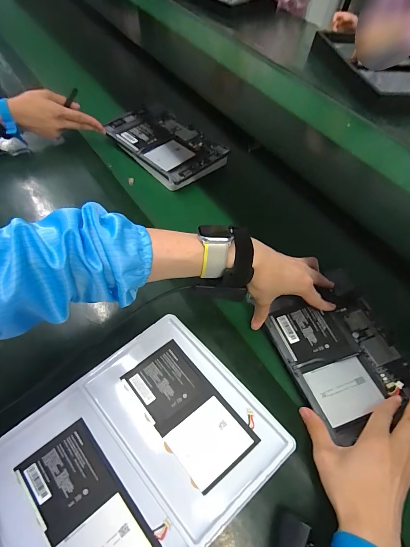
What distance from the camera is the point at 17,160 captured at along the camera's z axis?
0.654 metres

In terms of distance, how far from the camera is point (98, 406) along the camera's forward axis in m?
0.338

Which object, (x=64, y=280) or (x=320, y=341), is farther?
(x=320, y=341)

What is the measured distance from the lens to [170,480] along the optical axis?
29.4 cm

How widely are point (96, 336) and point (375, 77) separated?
115.3 centimetres

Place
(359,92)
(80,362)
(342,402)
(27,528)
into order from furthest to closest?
(359,92)
(80,362)
(342,402)
(27,528)

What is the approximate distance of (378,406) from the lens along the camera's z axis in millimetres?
348

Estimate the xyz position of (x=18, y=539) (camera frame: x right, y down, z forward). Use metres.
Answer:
(-0.197, 0.284, 0.244)

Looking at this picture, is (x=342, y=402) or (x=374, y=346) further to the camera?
(x=374, y=346)

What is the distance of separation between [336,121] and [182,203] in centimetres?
53.0

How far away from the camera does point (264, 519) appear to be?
0.279 m

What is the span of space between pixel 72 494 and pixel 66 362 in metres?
0.172

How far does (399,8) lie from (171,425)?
156.8 cm

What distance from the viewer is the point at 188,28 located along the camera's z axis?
1.213 m

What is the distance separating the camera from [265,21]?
4.451ft

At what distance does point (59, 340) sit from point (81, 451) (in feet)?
0.537

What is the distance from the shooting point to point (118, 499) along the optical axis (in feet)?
0.908

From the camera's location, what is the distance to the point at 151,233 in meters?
0.331

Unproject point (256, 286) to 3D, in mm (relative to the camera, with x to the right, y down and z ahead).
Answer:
(59, 24, 353)

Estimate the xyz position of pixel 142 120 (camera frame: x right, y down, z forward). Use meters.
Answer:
(-0.152, -0.331, 0.726)

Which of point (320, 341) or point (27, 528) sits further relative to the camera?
point (320, 341)

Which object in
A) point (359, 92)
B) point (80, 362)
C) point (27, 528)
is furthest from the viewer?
point (359, 92)

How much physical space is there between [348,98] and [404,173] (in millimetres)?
315
